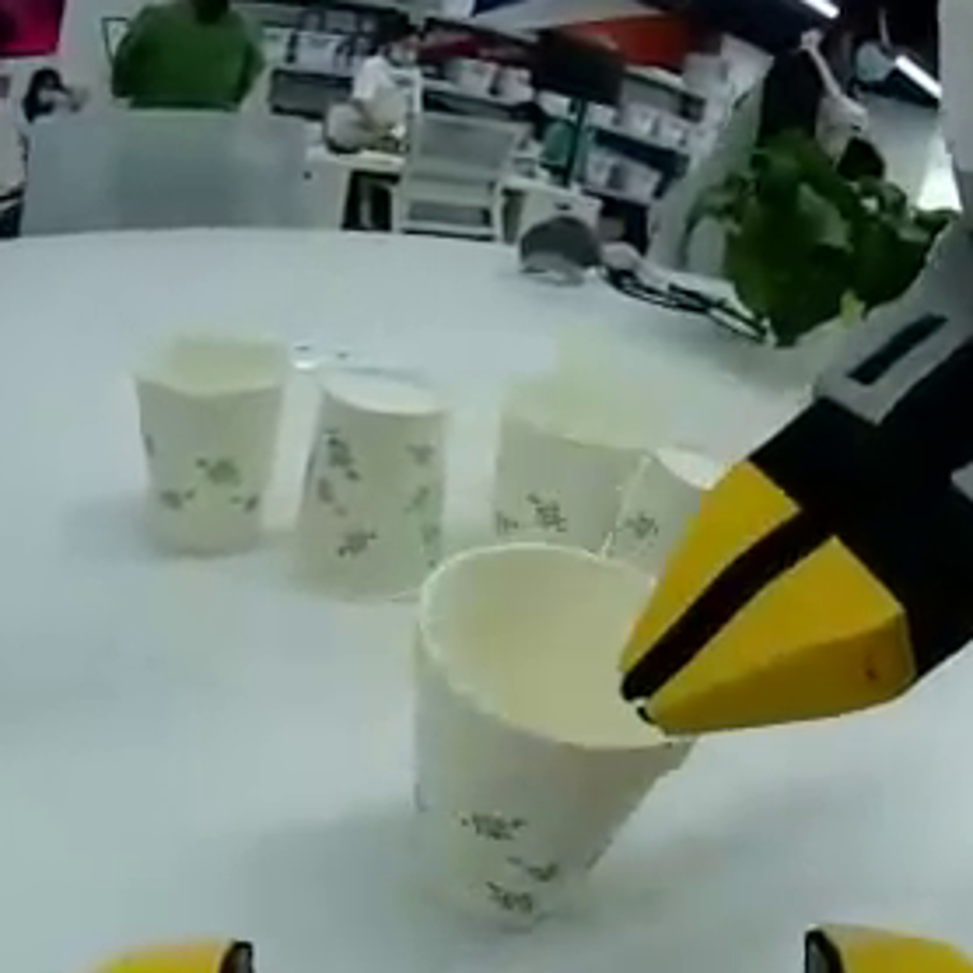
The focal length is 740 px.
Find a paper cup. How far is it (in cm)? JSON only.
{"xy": [369, 533], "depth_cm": 30.2}
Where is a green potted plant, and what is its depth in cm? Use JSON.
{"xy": [827, 243], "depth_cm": 67.4}
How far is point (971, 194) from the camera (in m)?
0.124
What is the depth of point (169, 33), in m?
1.545
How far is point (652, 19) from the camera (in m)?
4.701
